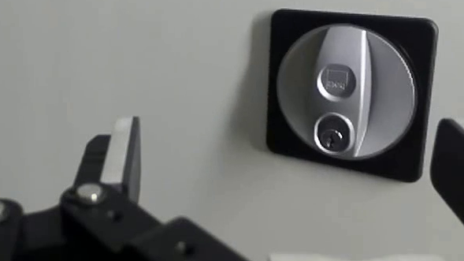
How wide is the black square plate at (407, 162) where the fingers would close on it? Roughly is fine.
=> 87mm.
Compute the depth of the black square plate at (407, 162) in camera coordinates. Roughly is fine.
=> 287mm.
